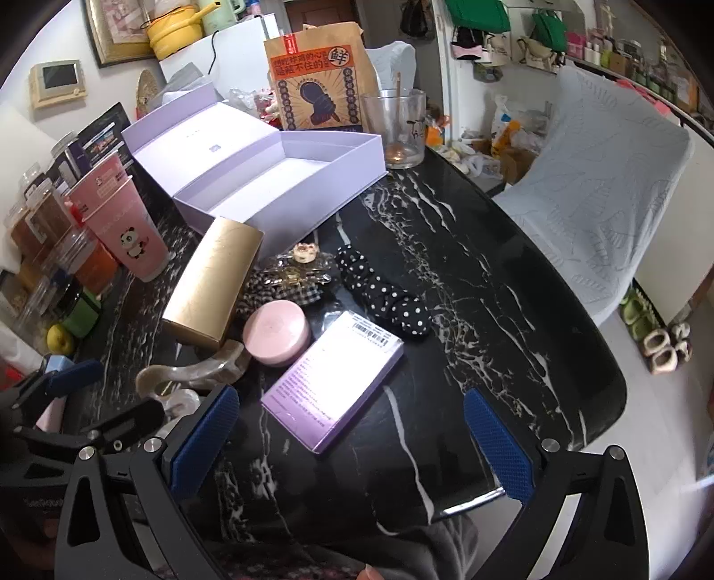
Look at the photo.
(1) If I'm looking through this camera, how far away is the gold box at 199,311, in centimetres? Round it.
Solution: about 17 cm
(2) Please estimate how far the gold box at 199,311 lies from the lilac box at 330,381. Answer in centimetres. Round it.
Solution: about 10 cm
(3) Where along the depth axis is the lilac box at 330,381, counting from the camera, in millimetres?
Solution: about 167 mm
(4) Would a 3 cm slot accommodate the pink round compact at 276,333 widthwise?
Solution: no
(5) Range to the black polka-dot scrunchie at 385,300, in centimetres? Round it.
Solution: about 19 cm
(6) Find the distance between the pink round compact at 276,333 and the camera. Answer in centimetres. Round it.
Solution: about 19 cm
